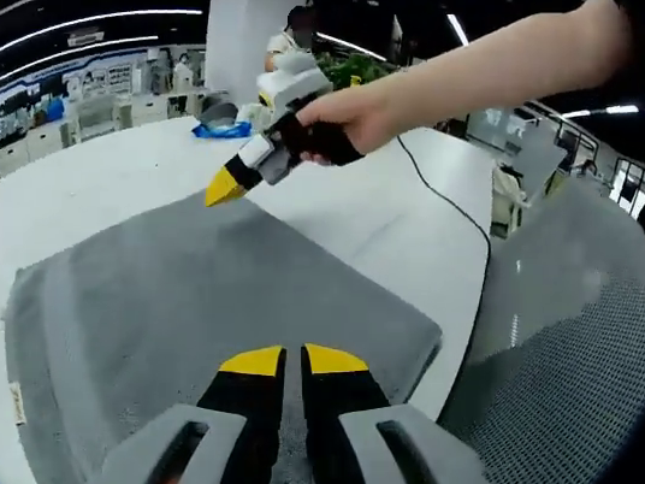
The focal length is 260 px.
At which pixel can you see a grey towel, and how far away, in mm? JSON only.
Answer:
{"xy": [205, 287], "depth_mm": 212}

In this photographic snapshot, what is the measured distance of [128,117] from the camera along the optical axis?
1.763 meters

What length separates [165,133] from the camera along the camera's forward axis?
65.2cm

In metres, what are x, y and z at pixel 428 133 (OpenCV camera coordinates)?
(0.625, -0.614, 1.282)

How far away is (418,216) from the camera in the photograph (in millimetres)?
394

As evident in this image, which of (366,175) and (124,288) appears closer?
(124,288)

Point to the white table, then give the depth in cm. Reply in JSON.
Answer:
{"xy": [84, 186], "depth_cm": 33.0}

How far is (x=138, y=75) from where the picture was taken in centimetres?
221.4

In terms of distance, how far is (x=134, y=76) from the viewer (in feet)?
7.545

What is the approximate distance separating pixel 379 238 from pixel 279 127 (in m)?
0.183

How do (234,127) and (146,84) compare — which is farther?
(146,84)

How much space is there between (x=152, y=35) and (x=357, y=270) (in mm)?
6692

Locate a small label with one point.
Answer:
(17, 401)

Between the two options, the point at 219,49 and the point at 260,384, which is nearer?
the point at 260,384

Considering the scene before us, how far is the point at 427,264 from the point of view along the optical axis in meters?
0.293

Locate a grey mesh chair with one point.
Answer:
[577, 348]

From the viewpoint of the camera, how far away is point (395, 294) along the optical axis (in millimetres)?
243

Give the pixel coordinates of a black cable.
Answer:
[445, 198]

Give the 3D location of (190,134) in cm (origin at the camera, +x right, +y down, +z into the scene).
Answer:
(-39.7, -32.6, 65.0)

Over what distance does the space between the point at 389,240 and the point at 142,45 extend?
261.60 inches

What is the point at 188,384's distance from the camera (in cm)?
13.8

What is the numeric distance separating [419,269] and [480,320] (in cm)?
9.9
